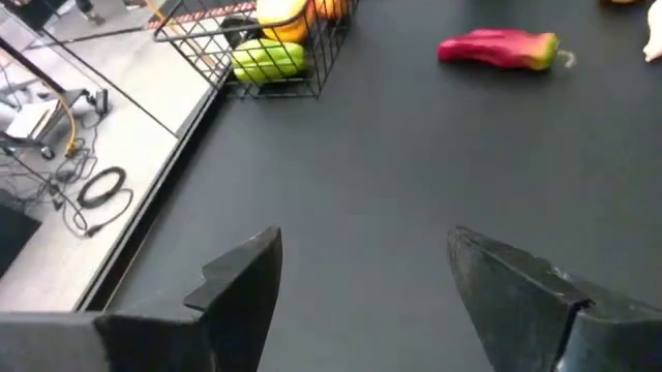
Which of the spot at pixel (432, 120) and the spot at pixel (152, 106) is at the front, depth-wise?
The spot at pixel (432, 120) and the spot at pixel (152, 106) differ in depth, and the closer of them is the spot at pixel (432, 120).
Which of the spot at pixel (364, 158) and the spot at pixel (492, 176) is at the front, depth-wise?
The spot at pixel (364, 158) and the spot at pixel (492, 176) differ in depth, and the closer of them is the spot at pixel (492, 176).
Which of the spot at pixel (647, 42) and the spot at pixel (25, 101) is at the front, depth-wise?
The spot at pixel (647, 42) and the spot at pixel (25, 101) differ in depth, and the closer of them is the spot at pixel (647, 42).
